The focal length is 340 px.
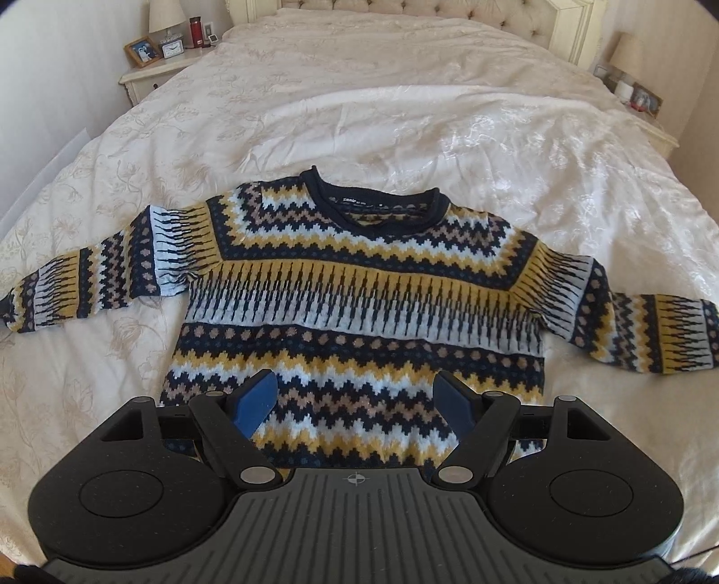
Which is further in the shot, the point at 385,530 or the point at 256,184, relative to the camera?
the point at 256,184

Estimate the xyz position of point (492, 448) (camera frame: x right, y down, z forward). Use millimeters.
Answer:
(32, 35, 69)

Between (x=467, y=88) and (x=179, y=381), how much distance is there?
0.87 meters

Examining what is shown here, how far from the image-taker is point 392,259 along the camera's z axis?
0.39 m

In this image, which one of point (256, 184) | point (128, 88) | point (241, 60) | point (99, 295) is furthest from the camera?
point (128, 88)

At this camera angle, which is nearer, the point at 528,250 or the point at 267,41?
the point at 528,250

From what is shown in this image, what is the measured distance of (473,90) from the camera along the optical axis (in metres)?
0.70

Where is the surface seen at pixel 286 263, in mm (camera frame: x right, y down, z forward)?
(-81, -43, 380)

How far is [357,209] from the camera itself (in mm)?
433

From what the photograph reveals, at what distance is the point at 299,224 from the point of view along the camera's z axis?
40.5cm

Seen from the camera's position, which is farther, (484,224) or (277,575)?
(484,224)

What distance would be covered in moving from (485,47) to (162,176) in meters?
1.18

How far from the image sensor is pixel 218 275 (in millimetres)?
365

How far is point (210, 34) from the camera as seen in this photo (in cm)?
125.3

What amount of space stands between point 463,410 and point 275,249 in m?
0.33

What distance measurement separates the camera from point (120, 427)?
0.07 m

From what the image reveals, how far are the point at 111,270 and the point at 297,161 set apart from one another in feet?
1.05

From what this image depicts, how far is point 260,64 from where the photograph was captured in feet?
2.56

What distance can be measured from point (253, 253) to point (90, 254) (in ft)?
0.84

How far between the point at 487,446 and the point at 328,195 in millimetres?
412

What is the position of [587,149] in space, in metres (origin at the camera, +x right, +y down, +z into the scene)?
(0.563, -0.367, 0.610)

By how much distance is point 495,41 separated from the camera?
36.75 inches

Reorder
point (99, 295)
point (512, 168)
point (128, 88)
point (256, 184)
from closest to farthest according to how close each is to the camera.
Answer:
point (99, 295) → point (256, 184) → point (512, 168) → point (128, 88)
